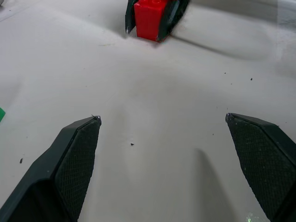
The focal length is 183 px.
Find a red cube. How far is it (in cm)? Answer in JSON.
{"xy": [149, 19], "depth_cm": 19.0}
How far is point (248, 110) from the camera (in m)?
0.144
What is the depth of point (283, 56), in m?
0.186
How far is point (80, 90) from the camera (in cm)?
16.5
